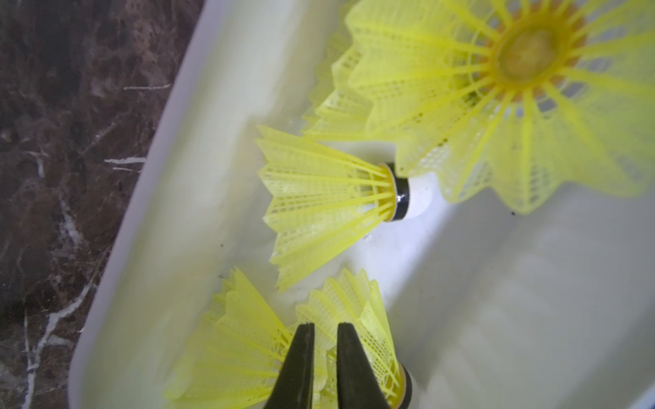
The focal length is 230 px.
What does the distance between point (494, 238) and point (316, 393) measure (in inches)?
4.68

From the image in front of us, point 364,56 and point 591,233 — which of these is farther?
point 591,233

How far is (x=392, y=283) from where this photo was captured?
0.440 ft

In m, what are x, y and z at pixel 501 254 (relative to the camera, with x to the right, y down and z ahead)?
(0.097, 0.026, 0.125)

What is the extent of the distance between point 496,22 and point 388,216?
0.070 metres

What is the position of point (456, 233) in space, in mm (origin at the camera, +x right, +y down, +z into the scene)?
(73, 15, 127)

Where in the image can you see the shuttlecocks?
[319, 198]

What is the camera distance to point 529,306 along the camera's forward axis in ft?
0.348

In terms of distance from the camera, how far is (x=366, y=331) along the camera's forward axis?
10.5cm

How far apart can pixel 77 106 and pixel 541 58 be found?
0.218m

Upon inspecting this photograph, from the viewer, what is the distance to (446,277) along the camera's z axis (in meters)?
0.132

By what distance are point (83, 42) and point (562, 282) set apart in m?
0.263

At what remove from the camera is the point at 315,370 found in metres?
0.104

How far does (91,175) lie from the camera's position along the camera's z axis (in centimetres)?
13.8

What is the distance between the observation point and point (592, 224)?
0.324 feet

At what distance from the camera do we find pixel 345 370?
0.068 meters

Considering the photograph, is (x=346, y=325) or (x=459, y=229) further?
(x=459, y=229)
